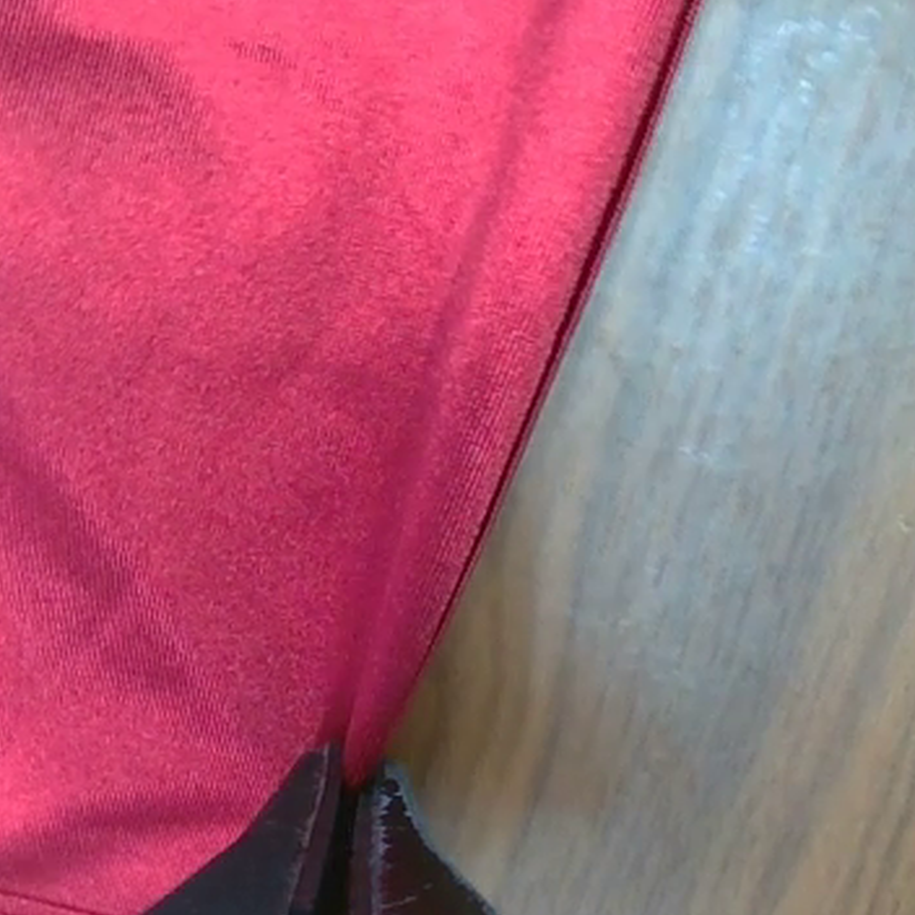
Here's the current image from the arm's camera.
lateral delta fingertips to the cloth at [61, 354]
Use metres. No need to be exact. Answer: Left 0.04 m
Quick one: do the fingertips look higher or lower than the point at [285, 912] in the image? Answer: Higher
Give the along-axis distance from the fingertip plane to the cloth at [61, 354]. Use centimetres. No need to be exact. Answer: ~3 cm
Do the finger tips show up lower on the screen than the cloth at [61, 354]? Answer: Yes
